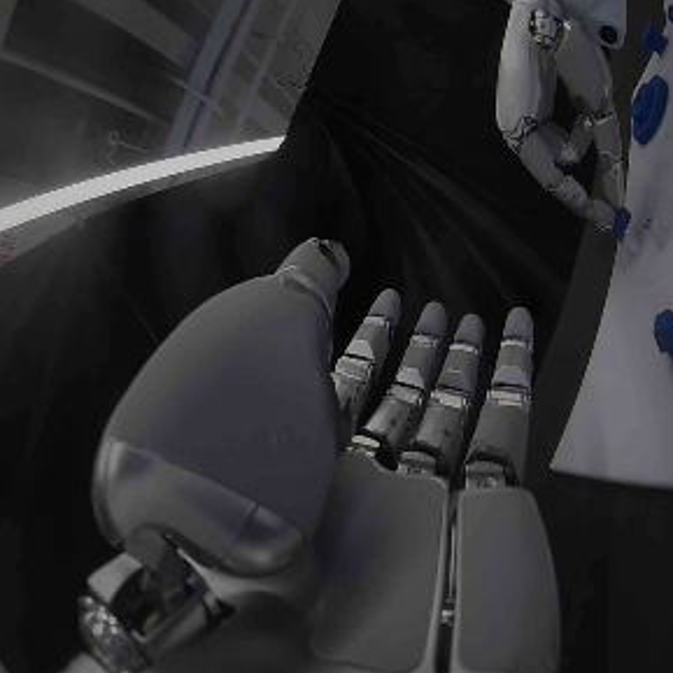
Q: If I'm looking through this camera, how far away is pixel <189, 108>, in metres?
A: 2.201
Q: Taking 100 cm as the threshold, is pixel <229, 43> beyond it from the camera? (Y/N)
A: Y
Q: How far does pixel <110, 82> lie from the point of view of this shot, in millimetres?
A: 1588
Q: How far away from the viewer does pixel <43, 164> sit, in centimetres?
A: 152.3
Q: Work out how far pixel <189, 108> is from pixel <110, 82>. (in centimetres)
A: 73.3
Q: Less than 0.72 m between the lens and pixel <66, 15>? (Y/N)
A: N
